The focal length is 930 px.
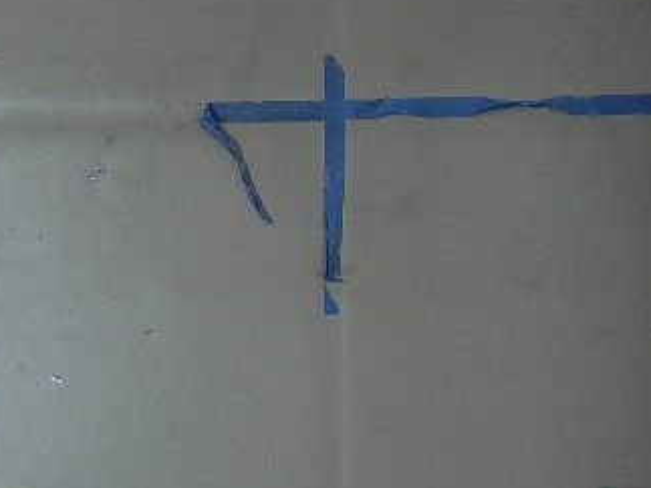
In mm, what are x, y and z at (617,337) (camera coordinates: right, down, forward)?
(143, 45, 480)

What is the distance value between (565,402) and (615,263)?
74 mm

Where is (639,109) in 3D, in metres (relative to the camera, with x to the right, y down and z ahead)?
(0.151, -0.065, 0.461)

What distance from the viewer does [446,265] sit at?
1.540 ft

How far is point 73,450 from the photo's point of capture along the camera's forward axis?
1.565 feet

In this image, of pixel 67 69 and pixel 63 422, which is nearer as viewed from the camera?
pixel 67 69

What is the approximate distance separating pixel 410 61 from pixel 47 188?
0.621ft

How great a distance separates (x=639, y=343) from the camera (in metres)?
0.481

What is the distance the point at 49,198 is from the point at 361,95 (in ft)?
0.534

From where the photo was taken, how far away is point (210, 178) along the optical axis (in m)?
0.457

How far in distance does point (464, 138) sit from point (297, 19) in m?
0.100

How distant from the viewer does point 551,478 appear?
19.31 inches

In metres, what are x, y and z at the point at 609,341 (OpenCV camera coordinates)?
(0.139, 0.048, 0.480)

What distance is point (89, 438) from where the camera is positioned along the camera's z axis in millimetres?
476

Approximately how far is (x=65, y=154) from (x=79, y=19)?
6.7 cm

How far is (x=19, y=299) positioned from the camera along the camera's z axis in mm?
463

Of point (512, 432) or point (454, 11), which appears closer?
point (454, 11)

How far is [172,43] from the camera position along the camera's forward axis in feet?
1.459

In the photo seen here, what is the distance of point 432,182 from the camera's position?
18.20 inches

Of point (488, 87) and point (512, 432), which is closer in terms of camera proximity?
point (488, 87)

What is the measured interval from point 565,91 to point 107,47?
22.3 centimetres
